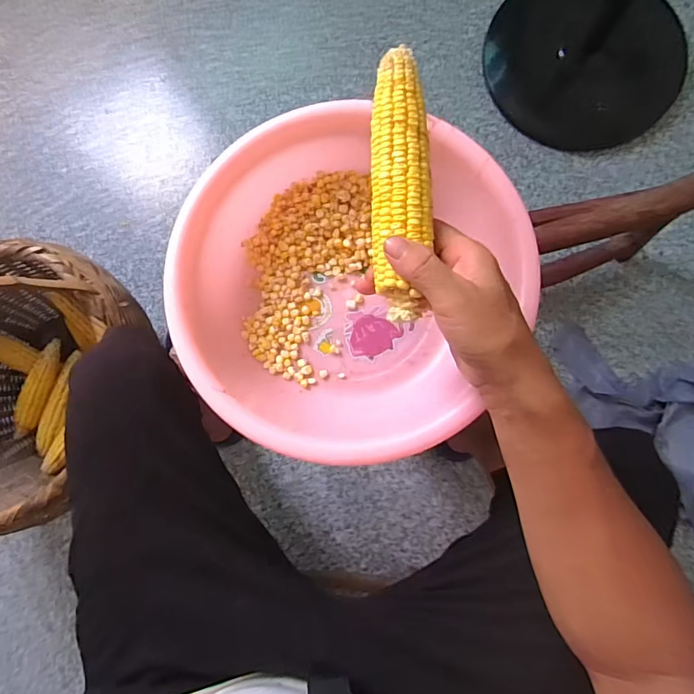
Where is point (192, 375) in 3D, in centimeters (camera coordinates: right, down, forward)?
(-13.8, 2.4, 41.3)

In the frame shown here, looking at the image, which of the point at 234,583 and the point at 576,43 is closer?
the point at 234,583

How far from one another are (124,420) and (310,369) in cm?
19.0

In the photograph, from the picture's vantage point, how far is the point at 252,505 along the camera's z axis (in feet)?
2.864

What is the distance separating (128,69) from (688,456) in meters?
1.249

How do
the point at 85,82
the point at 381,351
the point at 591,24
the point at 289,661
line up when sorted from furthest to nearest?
the point at 85,82, the point at 591,24, the point at 381,351, the point at 289,661

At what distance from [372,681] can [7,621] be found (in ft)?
2.553

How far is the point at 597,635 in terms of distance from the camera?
33.9cm

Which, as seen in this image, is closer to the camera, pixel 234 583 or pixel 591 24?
pixel 234 583

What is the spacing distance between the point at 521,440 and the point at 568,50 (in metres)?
0.820

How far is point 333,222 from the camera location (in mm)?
501

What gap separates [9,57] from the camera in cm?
92.0

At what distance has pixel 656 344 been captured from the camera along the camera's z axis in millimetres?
889

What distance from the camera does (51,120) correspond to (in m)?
0.914

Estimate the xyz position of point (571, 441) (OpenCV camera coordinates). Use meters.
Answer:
(0.143, 0.059, 0.320)

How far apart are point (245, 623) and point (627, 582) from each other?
0.283m

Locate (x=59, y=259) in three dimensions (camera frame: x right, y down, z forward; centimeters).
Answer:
(-38.0, -11.5, 59.1)

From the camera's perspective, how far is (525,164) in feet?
2.955

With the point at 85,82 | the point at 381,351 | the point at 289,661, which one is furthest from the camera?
the point at 85,82

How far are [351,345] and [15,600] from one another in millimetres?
819

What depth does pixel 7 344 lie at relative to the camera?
0.779 m

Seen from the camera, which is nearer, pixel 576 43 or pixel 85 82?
pixel 576 43

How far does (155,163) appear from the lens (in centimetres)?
89.9
